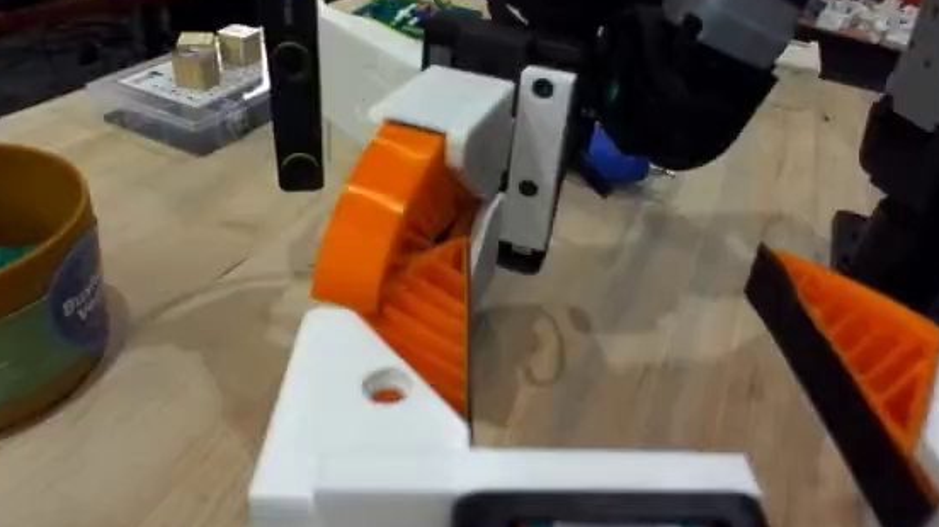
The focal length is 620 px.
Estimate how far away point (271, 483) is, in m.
0.069
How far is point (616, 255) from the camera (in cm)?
46.2
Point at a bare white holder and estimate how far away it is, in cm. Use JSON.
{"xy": [373, 434], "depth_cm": 7.6}
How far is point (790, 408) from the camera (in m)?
0.361
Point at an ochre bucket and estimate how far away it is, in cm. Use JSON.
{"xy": [4, 313], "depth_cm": 26.0}
